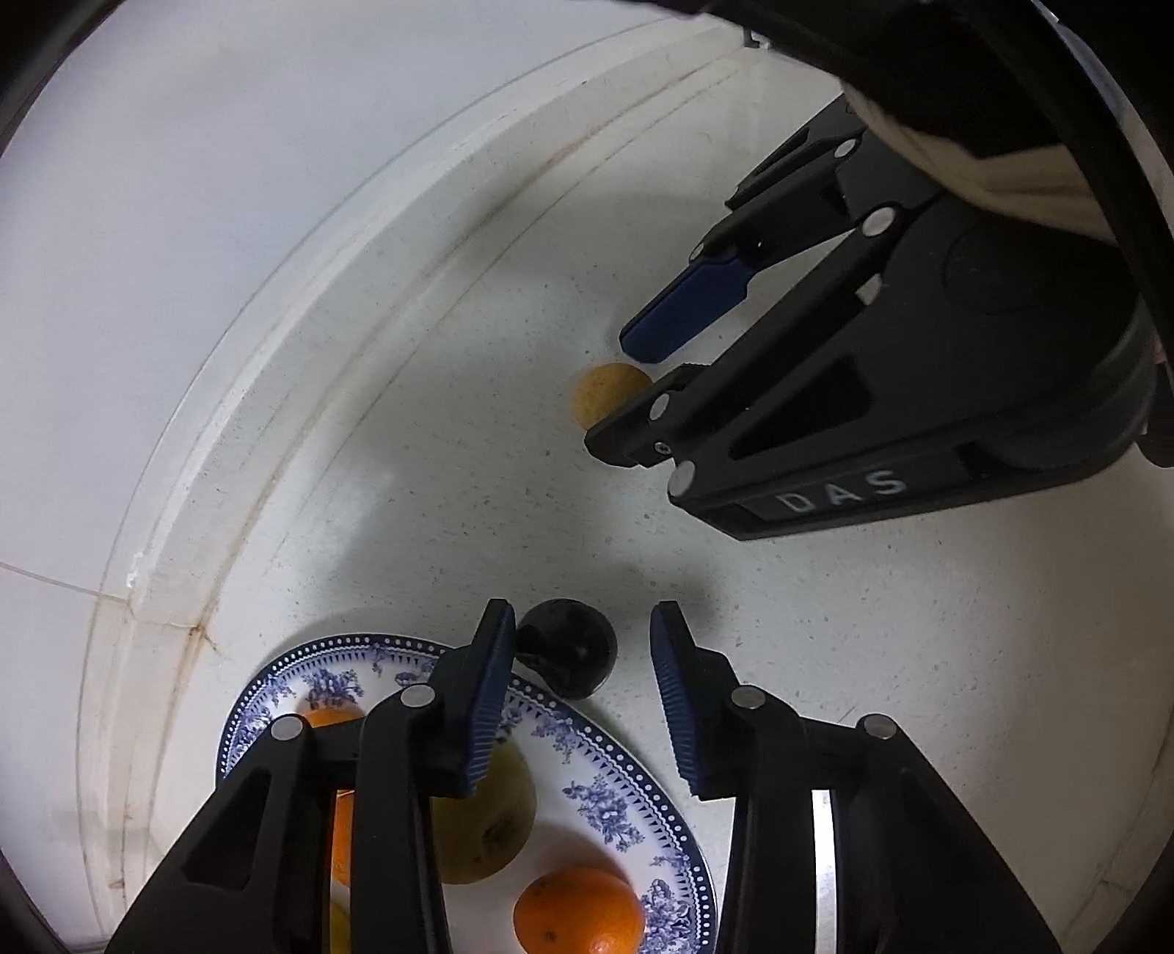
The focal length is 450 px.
* **the blue-patterned plate camera distance (inches):** 4.5
* **grip width for the dark round fruit (inches):** 1.2
* **estimated depth of the dark round fruit (inches):** 4.8
